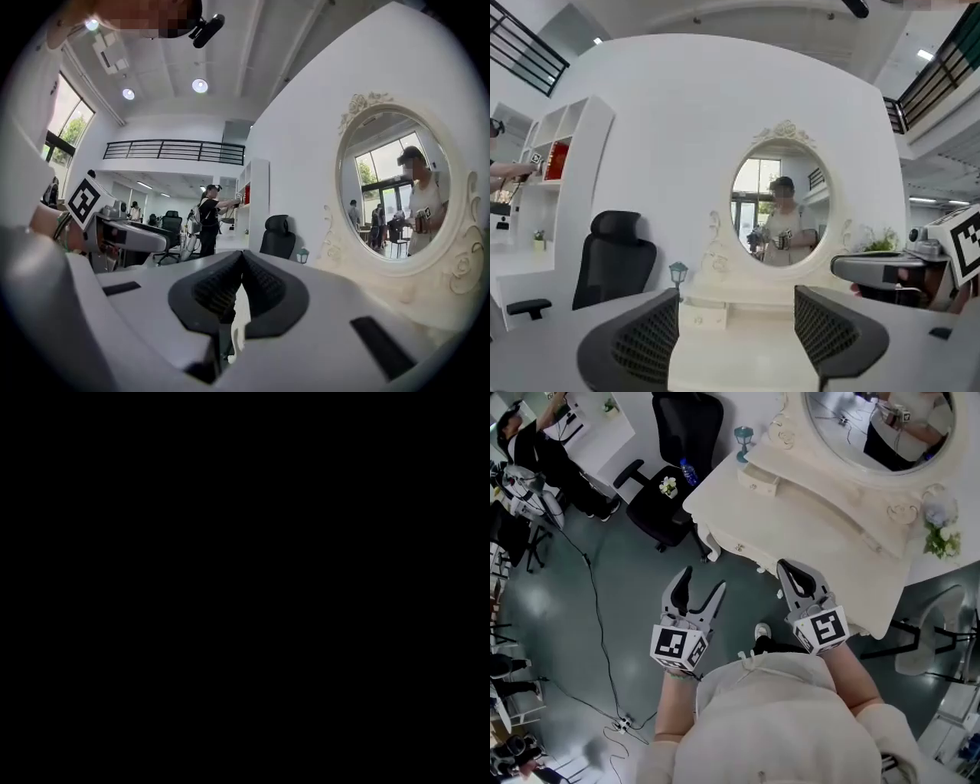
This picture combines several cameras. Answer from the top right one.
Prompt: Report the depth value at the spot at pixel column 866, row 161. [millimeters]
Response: It's about 716 millimeters away.

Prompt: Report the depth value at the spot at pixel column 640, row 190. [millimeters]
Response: It's about 925 millimeters away.

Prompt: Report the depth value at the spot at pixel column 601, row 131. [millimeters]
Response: It's about 1011 millimeters away.

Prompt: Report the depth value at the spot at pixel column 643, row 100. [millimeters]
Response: It's about 1090 millimeters away.

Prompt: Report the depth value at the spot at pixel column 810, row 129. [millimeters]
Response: It's about 751 millimeters away.

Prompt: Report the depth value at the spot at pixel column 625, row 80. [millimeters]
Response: It's about 1216 millimeters away.

